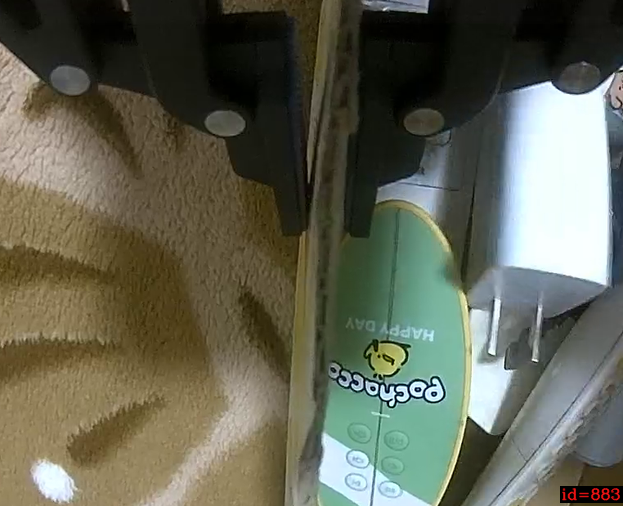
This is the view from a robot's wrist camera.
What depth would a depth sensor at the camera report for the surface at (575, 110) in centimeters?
11.0
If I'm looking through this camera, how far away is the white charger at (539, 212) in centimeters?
10.4
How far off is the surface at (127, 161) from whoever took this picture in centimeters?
15.9
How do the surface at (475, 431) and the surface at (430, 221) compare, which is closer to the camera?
surface at (430, 221)
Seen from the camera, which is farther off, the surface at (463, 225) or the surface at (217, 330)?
surface at (217, 330)
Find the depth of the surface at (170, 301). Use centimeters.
17.0
